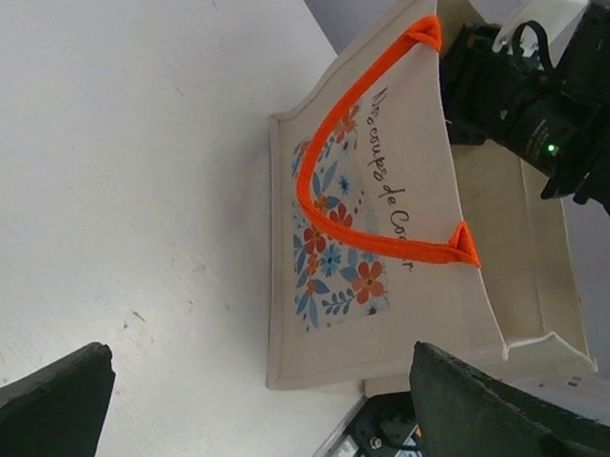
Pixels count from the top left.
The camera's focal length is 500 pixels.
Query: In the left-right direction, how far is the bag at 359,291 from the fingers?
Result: Right by 8.7 centimeters
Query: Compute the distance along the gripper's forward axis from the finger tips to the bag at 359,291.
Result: 21.6 centimeters
